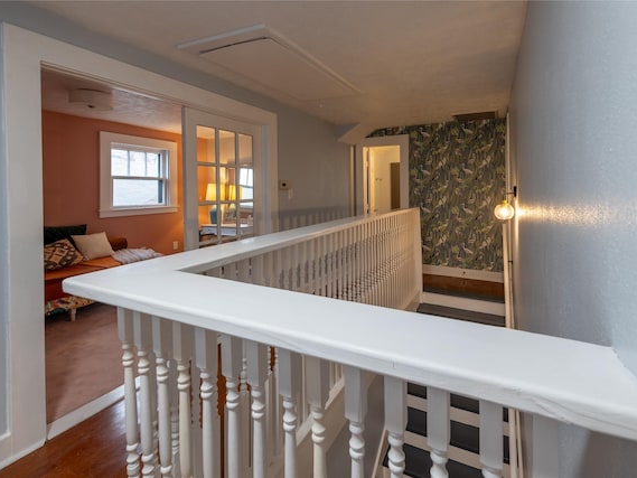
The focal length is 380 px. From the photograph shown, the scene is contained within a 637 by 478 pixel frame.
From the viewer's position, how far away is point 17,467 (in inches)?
67.4

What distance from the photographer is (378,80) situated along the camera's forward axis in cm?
311

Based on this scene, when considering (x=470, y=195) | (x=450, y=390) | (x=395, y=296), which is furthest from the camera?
(x=470, y=195)

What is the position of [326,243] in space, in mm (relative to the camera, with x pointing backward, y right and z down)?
(-2079, 41, 24)

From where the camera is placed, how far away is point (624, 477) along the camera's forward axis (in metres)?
0.49

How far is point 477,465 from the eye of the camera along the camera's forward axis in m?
2.54

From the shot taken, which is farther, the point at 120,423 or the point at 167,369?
the point at 120,423

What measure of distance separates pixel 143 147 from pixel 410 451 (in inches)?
205

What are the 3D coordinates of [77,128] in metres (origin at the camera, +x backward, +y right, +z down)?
(-4.69, -3.05, -1.40)

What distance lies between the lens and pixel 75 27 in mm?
2008

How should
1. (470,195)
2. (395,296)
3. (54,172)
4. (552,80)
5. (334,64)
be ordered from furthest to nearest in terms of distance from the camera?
(470,195), (54,172), (395,296), (334,64), (552,80)

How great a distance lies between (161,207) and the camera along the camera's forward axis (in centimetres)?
588

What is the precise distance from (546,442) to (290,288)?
54.3 inches

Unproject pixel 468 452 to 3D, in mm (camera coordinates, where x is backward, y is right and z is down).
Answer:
(-2612, 1019, 1456)

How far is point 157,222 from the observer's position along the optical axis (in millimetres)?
5829

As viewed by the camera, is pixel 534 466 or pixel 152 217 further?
pixel 152 217

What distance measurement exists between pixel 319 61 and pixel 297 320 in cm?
245

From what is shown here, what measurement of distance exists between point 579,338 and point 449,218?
16.0ft

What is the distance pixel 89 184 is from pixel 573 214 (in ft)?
17.7

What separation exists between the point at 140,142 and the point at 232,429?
5566 millimetres

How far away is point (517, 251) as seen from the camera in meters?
3.05

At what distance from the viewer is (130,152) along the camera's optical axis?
17.9ft

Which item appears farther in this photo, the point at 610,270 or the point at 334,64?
the point at 334,64
